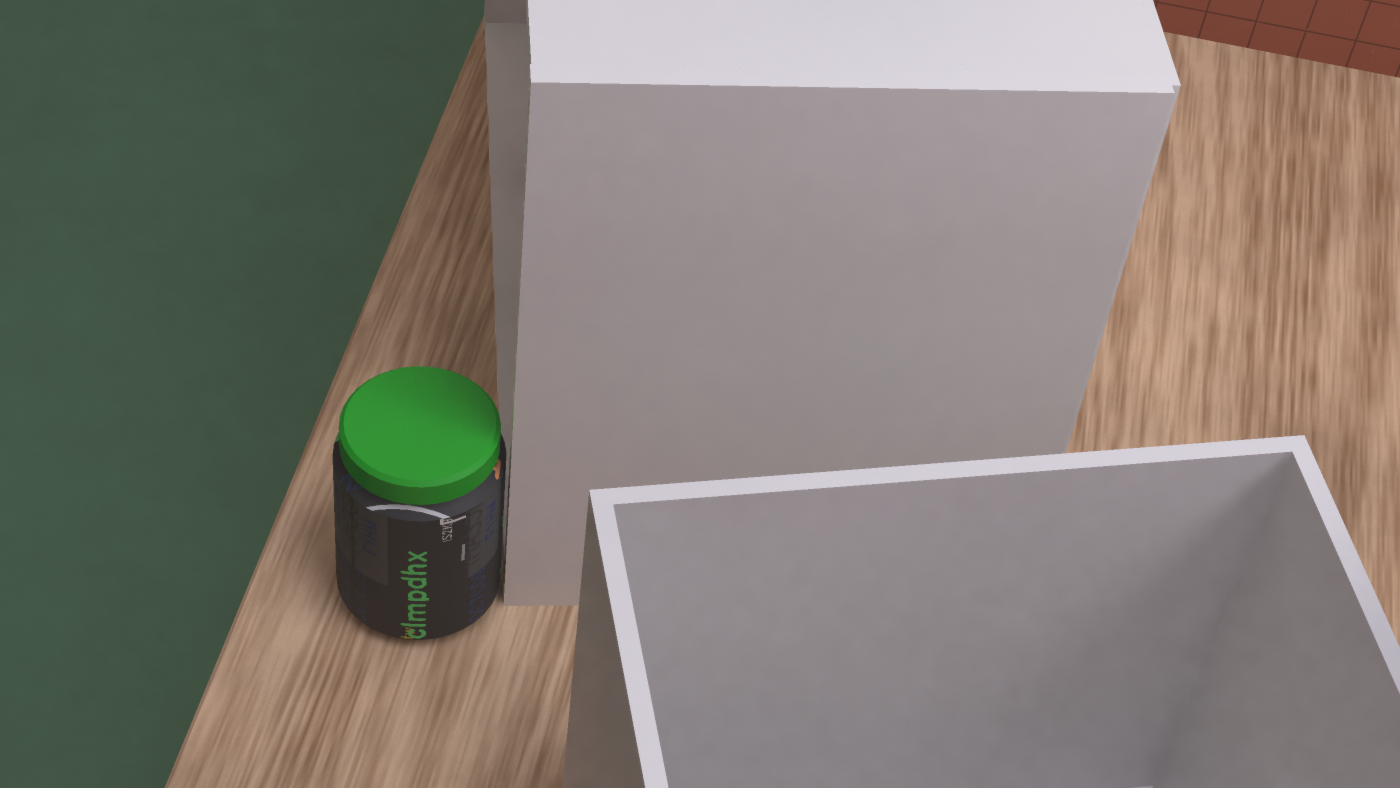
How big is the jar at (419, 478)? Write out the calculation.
Physical size ≈ 12.0 cm
Edge pixels: (419, 366), (419, 639)
Size in pixels = 639 - 366 = 273 px
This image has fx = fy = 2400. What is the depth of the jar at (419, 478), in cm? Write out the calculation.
Distance = focal length * physical size / size in pixels = 2400 * 12.0 / 273 = 105.5 cm
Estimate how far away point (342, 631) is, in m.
1.036
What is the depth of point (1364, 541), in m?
1.125
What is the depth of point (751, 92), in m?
0.844
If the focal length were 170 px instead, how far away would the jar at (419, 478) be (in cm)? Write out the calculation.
Distance = focal length * physical size / size in pixels = 170 * 12.0 / 273 = 7.5 cm
